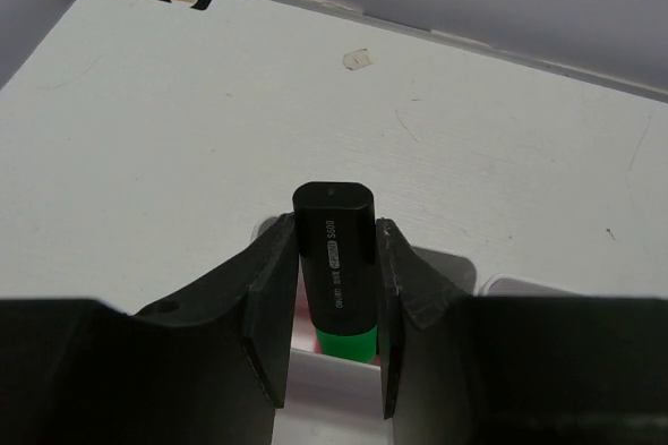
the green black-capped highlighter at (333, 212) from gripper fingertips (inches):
0.8
